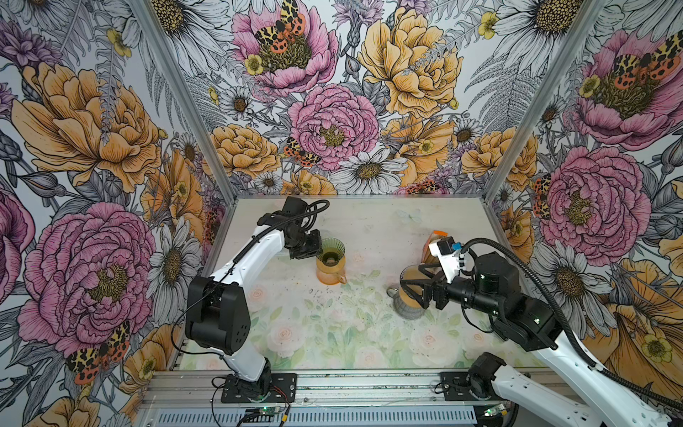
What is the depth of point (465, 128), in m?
1.037
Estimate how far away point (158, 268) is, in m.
0.805
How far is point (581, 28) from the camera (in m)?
0.764
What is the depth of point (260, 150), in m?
1.103
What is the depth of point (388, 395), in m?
0.743
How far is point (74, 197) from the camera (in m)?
0.560
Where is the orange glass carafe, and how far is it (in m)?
(329, 279), 0.960 m
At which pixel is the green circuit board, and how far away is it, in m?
(490, 412), 0.722 m
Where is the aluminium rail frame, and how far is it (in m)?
(408, 398), 0.741 m
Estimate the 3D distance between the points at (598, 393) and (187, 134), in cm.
124.0
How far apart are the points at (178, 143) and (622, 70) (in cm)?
128.2
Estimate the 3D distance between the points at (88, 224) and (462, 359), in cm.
101.6
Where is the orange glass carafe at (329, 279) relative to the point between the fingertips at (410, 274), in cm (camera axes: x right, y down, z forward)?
-22.0, 7.3, 29.4
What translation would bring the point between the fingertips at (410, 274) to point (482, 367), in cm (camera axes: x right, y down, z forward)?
17.7, 22.9, 0.1
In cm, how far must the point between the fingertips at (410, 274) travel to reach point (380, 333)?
29.5
